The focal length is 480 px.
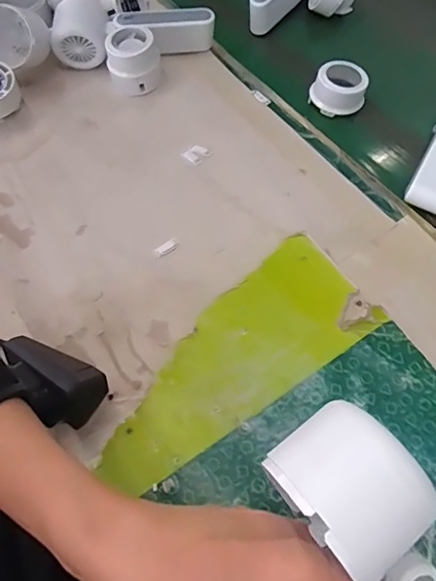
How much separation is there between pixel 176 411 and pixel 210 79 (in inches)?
13.26

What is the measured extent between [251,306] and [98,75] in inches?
11.76

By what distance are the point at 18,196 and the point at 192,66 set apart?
0.234 metres

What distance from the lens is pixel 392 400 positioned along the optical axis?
34.2 centimetres

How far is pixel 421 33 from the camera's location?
0.536m

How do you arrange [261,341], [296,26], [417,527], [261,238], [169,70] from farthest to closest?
[296,26] > [169,70] > [261,238] > [261,341] > [417,527]

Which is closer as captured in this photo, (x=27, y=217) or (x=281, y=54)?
(x=27, y=217)

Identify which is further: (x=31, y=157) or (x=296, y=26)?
(x=296, y=26)

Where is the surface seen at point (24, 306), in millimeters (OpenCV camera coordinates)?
(-150, 12, 365)

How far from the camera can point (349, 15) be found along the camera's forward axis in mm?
536

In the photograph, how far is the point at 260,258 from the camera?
0.390 meters

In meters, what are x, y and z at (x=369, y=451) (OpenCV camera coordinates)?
(0.061, 0.064, 0.207)

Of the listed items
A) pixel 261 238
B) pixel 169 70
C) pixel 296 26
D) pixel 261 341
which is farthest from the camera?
pixel 296 26

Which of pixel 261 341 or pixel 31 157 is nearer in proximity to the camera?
pixel 261 341

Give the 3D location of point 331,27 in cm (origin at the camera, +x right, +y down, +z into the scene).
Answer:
(13.2, -30.7, 53.7)

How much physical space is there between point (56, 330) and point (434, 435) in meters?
0.269

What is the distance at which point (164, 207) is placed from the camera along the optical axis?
407 millimetres

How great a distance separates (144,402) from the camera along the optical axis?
13.15 inches

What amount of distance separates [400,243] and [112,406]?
255 mm

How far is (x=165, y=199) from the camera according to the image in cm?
41.0

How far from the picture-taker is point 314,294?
373 millimetres

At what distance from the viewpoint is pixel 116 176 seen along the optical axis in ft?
1.388

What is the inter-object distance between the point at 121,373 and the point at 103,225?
13.2 cm
